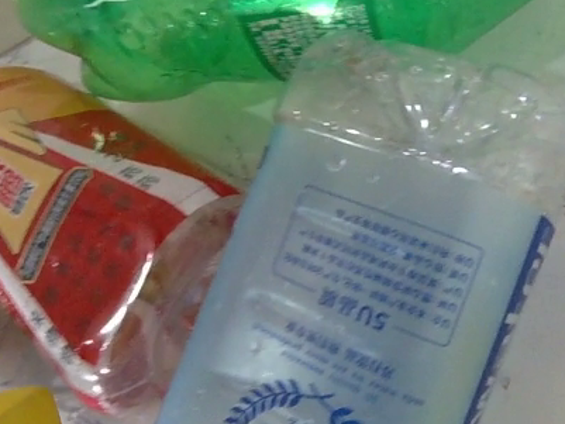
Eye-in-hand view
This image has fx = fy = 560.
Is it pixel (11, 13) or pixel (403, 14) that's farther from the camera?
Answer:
Pixel (11, 13) is further.
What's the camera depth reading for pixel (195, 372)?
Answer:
The depth is 10.3 centimetres.
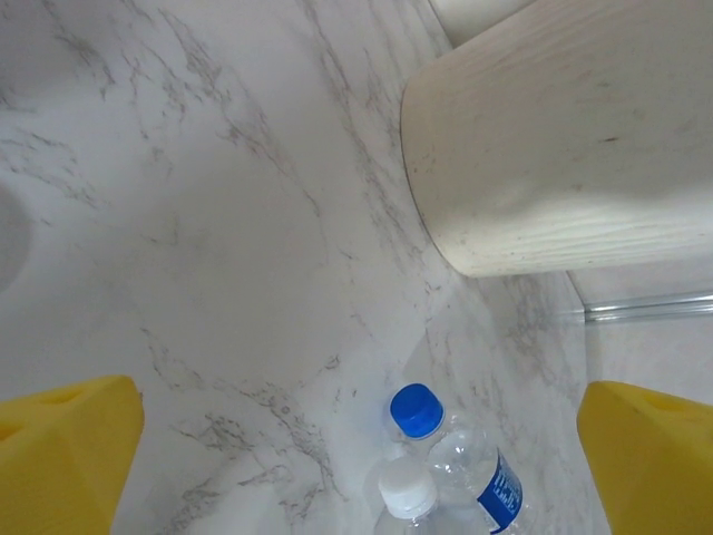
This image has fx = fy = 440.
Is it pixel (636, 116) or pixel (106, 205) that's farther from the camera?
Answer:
Pixel (636, 116) is further.
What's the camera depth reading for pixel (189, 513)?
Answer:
The depth is 17.7 centimetres.
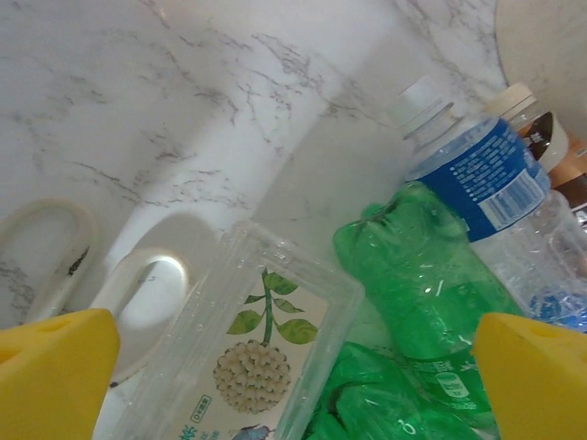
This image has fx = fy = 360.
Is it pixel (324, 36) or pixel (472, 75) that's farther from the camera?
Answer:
Pixel (472, 75) is further.
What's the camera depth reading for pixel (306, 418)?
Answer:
The depth is 11.8 centimetres.
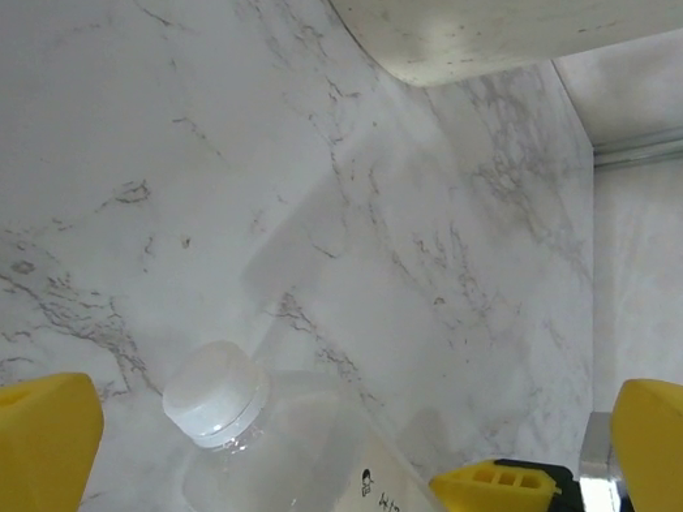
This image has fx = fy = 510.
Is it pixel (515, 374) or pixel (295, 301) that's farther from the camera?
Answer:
Pixel (515, 374) is further.
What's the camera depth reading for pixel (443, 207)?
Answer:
The depth is 36.6 centimetres.
